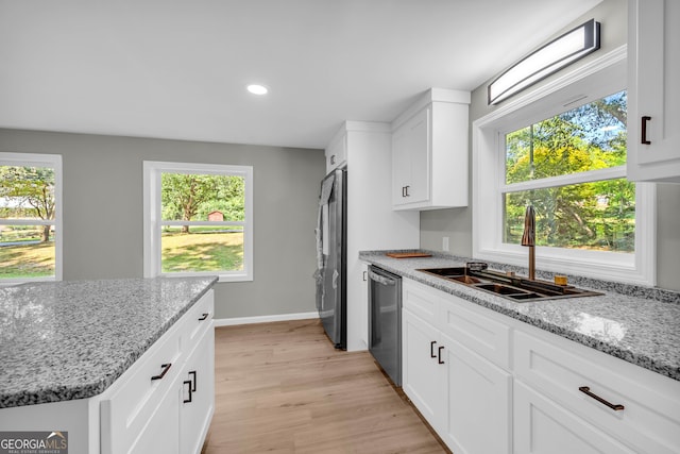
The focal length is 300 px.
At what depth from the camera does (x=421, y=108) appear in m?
2.45

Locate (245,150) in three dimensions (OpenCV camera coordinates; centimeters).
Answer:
(-118, -96, 371)

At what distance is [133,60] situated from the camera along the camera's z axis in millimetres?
1862

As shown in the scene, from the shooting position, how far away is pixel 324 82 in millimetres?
2170

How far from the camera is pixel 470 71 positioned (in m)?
2.05

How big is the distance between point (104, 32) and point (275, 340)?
2808 millimetres

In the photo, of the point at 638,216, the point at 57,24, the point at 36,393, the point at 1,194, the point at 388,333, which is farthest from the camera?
the point at 1,194

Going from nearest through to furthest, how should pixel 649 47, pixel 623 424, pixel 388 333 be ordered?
pixel 623 424 < pixel 649 47 < pixel 388 333

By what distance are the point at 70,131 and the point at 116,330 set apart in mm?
3488

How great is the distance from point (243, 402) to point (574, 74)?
2.82m

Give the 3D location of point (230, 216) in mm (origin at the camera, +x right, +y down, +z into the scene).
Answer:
(-1395, -135, 3754)

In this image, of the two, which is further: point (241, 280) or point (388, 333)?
point (241, 280)

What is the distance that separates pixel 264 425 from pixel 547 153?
2.49 metres

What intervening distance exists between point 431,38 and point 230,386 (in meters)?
2.74

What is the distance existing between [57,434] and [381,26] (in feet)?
6.42

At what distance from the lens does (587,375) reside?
0.88 metres

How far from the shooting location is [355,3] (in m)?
1.42

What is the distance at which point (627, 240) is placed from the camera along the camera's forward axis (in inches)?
57.6

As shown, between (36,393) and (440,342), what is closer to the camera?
(36,393)

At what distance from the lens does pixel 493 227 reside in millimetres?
2242

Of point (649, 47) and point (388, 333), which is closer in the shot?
point (649, 47)

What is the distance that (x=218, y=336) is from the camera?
3281mm

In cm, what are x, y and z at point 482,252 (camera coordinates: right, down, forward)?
(106, 19, 220)
